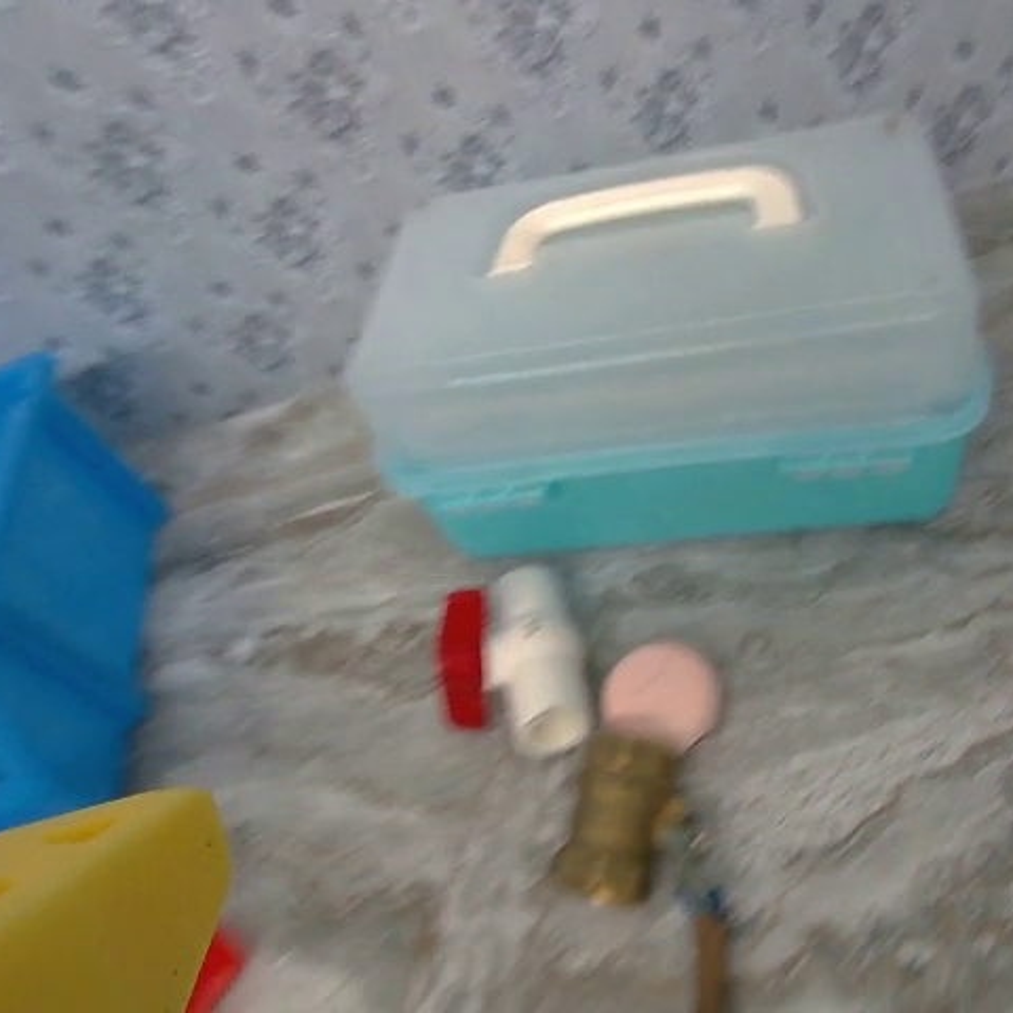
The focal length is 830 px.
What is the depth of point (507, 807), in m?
0.346
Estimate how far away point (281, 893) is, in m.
0.346
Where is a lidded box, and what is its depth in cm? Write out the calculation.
Position in the image: (670, 359)
Edges: (366, 416), (978, 303)
Span in the image = √((978 − 366)² + (416 − 303)²) = 622 px
True span ≈ 24.7 cm
Distance = focal length × true span ÷ span in the image = 830 × 24.7 ÷ 622 = 33.0 cm
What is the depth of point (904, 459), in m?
0.335
